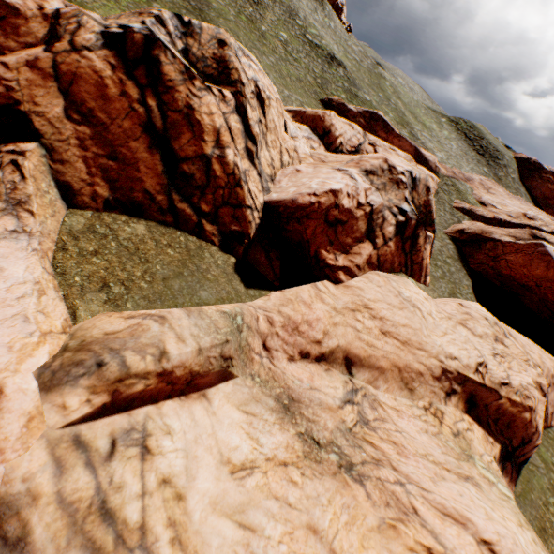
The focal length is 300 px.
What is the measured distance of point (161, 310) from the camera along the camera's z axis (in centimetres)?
1110

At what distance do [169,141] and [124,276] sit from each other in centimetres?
687

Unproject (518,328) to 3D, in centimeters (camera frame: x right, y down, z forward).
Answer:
(2150, 454, 2633)

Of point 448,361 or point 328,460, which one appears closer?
point 328,460

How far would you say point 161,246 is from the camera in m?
14.1

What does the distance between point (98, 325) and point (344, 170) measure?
17034 mm

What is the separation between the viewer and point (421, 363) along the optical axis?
15.0m

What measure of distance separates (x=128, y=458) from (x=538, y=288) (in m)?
33.8

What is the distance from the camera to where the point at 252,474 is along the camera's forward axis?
8956 mm

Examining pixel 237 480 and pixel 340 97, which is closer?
pixel 237 480

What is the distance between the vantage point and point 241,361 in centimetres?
1245

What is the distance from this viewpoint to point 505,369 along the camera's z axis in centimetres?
1597

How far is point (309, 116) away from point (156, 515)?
29152mm

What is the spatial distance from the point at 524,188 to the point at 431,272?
51.6 metres

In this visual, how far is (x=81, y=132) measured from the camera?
13.1m

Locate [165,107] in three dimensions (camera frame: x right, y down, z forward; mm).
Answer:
(-5329, -8142, 14252)

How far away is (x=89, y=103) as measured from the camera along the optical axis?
13.1 meters

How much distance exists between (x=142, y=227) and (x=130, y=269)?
2.49 meters

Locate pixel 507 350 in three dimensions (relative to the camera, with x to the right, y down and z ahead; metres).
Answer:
(14.06, 4.43, 18.10)

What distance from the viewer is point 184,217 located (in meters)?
15.1

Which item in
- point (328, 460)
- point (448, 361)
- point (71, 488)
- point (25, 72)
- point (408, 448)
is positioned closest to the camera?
point (71, 488)

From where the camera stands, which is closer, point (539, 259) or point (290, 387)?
point (290, 387)

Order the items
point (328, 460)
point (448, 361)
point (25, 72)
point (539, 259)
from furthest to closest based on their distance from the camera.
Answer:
point (539, 259)
point (448, 361)
point (25, 72)
point (328, 460)
